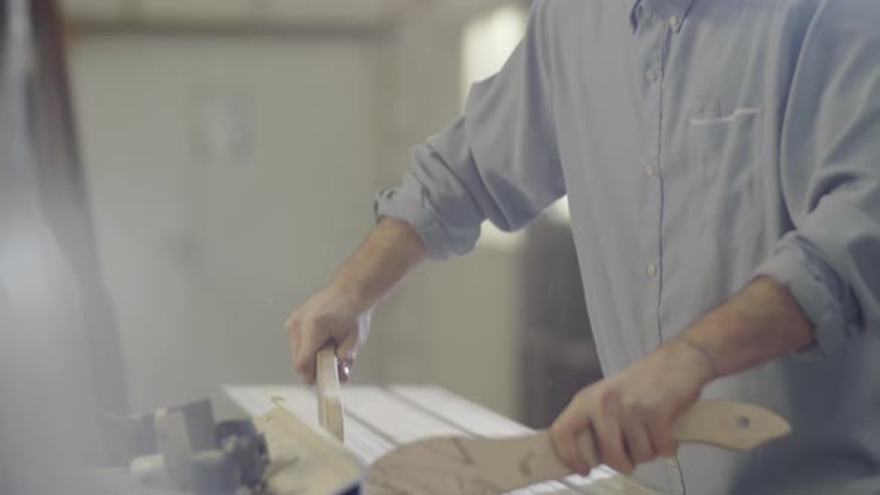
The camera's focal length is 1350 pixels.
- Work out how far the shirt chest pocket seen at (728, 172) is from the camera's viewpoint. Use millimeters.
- ~1228 millimeters
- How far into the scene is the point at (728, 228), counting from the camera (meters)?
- ~1.238 meters
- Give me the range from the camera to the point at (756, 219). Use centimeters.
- ~121.5 centimeters
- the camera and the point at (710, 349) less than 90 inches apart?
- yes
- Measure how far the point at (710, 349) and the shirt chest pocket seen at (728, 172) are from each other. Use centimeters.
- ~25.8 centimeters
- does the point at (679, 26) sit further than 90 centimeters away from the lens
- yes
